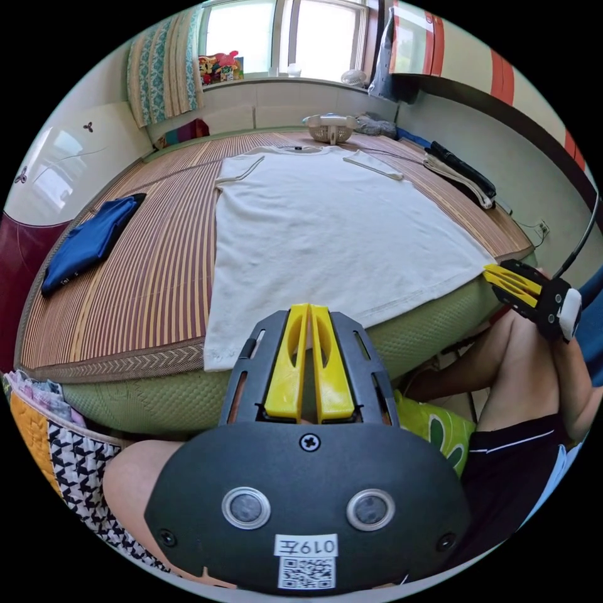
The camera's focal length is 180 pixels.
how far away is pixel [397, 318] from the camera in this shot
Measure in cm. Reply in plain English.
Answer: The distance from the camera to pixel [397, 318] is 26.2 centimetres.
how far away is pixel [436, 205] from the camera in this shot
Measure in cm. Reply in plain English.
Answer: The distance from the camera to pixel [436, 205] is 44.6 centimetres.
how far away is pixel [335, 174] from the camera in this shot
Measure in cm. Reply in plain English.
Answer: The distance from the camera to pixel [335, 174] is 47.1 centimetres.
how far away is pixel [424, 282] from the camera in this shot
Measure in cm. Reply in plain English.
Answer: The distance from the camera to pixel [424, 282] is 29.1 centimetres.
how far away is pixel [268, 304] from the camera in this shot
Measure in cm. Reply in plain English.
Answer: The distance from the camera to pixel [268, 304] is 24.5 centimetres.
